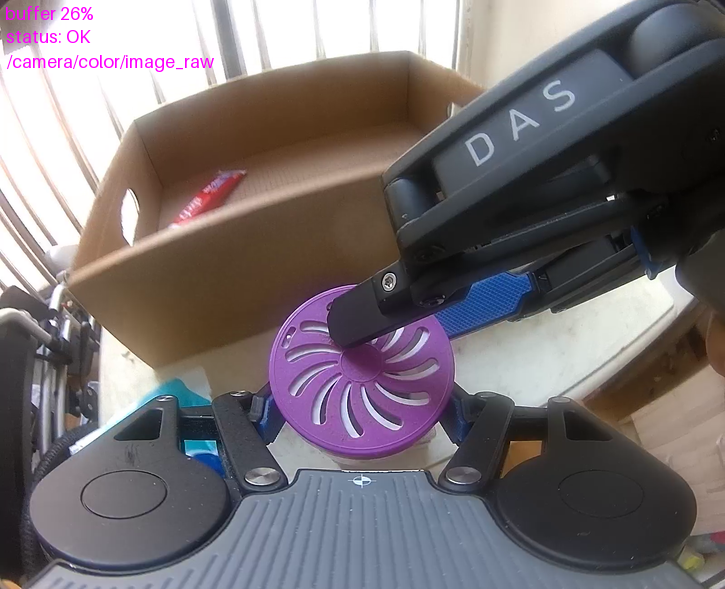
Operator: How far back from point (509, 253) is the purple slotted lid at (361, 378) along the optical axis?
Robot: 4.5 cm
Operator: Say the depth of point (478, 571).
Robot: 3.8 cm
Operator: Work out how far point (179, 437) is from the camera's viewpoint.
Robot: 7.5 cm
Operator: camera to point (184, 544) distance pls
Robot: 3.9 cm
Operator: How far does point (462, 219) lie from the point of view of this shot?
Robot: 6.5 cm
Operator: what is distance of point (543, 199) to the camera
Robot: 6.1 cm
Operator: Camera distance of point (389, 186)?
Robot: 8.0 cm
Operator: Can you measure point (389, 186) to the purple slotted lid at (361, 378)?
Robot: 6.6 cm
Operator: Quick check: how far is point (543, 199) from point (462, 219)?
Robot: 1.9 cm
